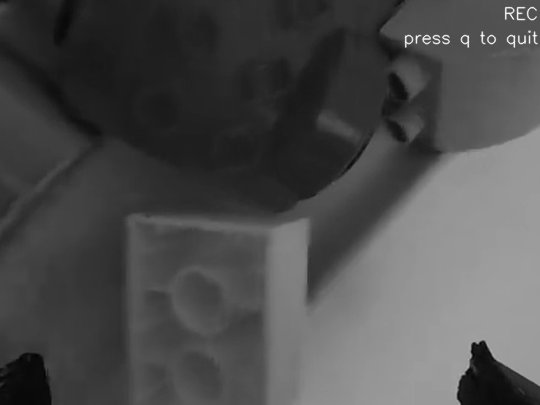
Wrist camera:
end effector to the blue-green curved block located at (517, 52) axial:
0.023 meters
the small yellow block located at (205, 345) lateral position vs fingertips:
left by 0.009 meters
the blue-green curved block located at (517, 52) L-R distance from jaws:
right by 0.050 meters
